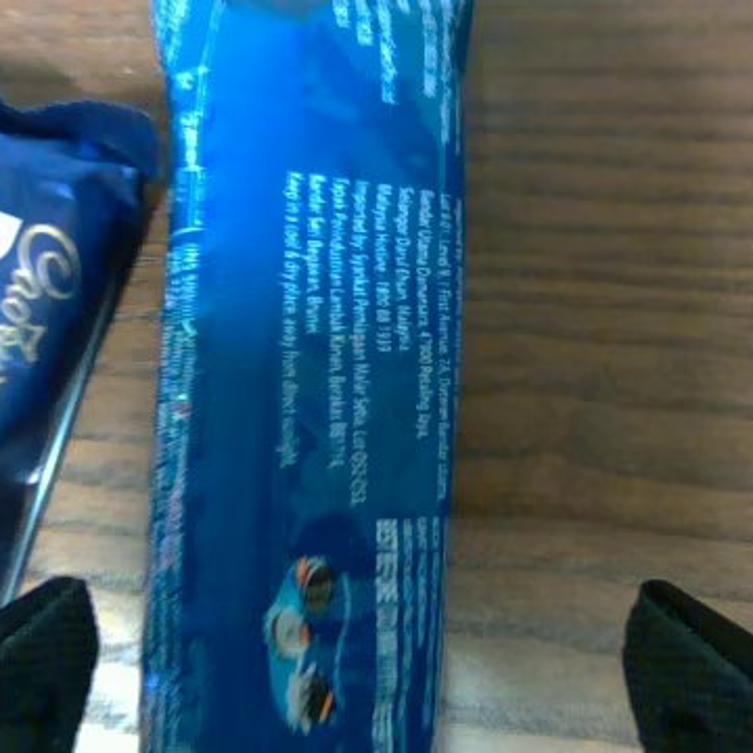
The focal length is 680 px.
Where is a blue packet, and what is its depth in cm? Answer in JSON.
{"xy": [291, 662], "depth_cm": 8.4}
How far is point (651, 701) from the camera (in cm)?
8.8
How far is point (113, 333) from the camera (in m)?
0.127
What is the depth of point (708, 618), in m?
0.080
